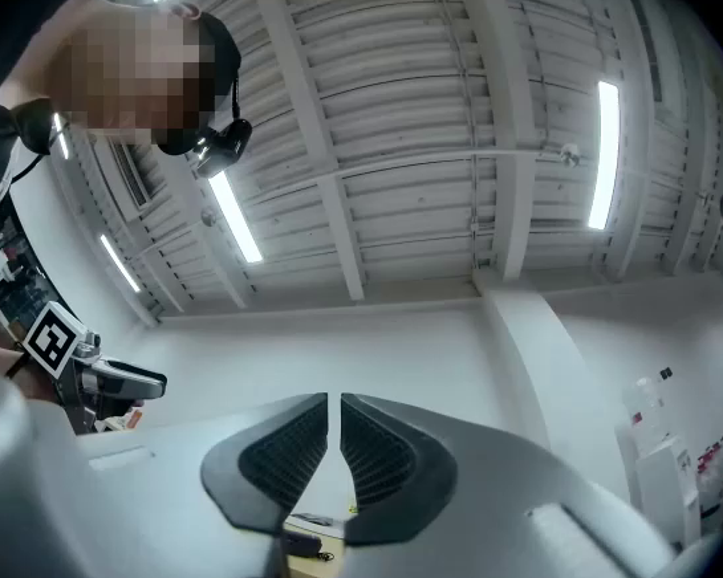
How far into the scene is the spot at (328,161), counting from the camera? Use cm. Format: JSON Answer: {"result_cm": 141.8}
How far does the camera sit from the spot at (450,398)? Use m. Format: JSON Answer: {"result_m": 1.326}
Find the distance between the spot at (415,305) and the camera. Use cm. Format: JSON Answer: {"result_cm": 206.3}
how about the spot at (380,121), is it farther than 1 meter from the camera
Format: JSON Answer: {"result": true}
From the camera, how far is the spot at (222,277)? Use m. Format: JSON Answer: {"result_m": 2.276}
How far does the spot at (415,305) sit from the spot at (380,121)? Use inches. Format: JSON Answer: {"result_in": 68.5}
